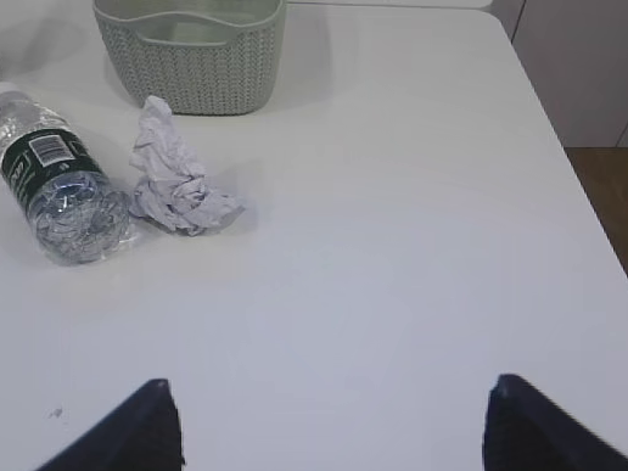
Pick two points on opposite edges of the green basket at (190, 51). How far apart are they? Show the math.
Physical span ≈ 13.7 cm
Edges: (110, 57), (279, 57)
Span in the image = 279 - 110 = 169 px
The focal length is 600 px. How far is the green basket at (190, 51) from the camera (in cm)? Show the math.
Distance = focal length * physical span / span in the image = 600 * 13.7 / 169 = 48.6 cm
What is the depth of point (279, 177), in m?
0.490
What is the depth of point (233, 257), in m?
0.431
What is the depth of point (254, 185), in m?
0.482
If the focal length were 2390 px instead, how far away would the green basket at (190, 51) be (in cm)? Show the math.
Distance = focal length * physical span / span in the image = 2390 * 13.7 / 169 = 193.7 cm
